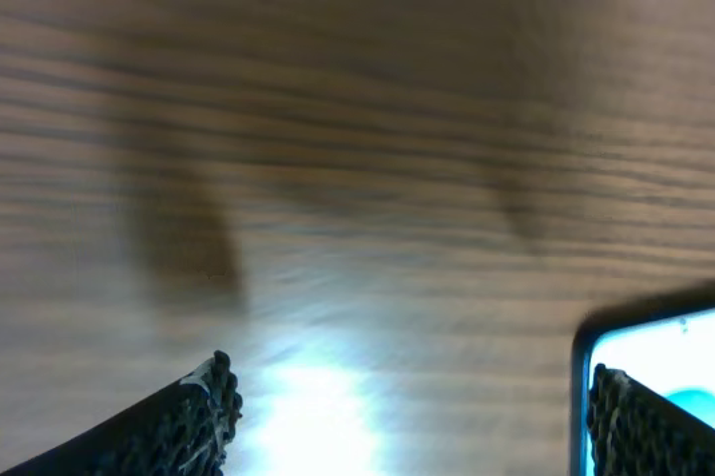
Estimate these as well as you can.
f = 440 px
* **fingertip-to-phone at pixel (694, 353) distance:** 0.114 m
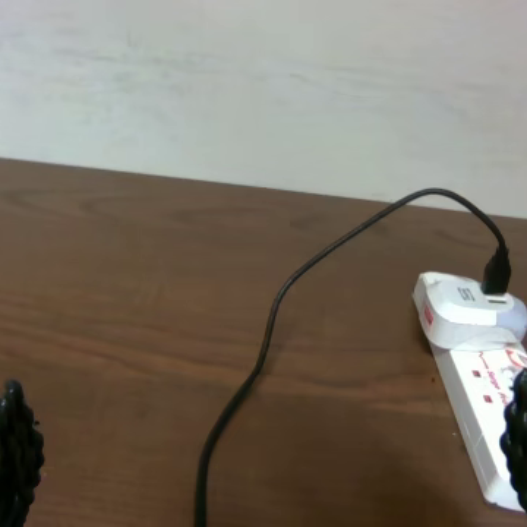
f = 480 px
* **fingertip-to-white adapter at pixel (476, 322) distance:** 0.275 m
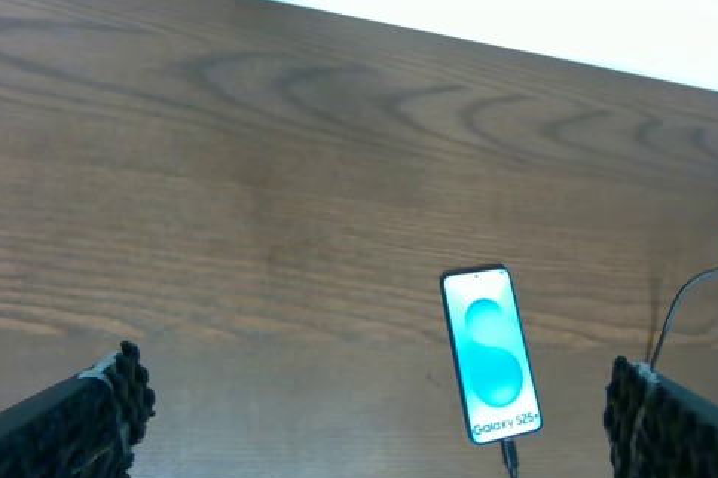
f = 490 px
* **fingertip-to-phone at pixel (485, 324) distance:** 0.395 m
